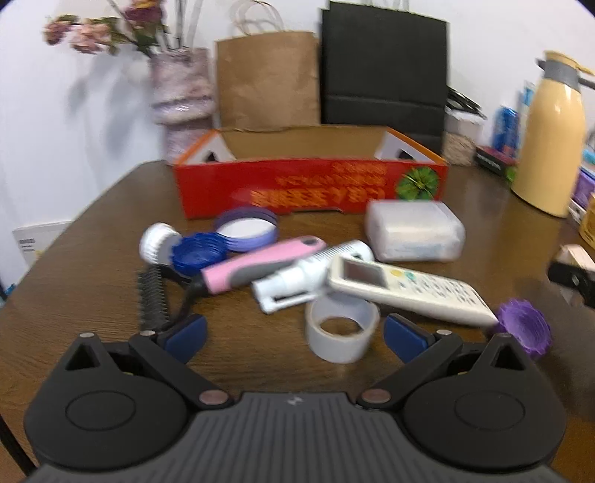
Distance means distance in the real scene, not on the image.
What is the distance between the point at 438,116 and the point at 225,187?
0.458m

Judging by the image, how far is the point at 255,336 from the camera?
0.612 feet

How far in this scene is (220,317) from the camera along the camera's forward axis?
200mm

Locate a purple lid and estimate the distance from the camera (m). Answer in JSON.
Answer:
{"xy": [524, 330], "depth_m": 0.148}

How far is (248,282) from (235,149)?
36.1 cm

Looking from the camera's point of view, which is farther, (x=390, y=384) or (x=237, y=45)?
(x=237, y=45)

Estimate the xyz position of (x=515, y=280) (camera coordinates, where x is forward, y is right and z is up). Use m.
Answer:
(0.225, 0.232, -0.034)

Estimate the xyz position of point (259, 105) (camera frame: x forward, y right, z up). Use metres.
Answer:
(0.504, -0.073, 0.287)

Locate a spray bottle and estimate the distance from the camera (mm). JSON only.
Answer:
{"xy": [308, 276], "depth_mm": 203}

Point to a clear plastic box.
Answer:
(414,230)

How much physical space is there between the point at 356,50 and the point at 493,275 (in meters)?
0.444

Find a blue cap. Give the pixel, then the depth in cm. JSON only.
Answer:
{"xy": [199, 253], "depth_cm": 23.4}

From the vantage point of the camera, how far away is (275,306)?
198 mm

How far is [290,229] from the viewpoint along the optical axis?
0.306 meters

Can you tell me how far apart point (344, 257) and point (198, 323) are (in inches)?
4.80

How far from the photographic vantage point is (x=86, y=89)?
1.575 feet

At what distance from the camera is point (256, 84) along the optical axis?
484 millimetres

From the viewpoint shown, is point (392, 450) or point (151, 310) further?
point (151, 310)

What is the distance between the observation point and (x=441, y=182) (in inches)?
12.03

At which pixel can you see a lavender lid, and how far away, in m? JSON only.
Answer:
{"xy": [245, 229], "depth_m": 0.295}

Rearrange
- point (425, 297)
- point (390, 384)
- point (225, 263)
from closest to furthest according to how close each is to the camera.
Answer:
point (390, 384) < point (425, 297) < point (225, 263)

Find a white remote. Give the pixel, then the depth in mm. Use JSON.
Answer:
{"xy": [405, 286], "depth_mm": 176}

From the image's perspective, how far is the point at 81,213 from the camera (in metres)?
0.369
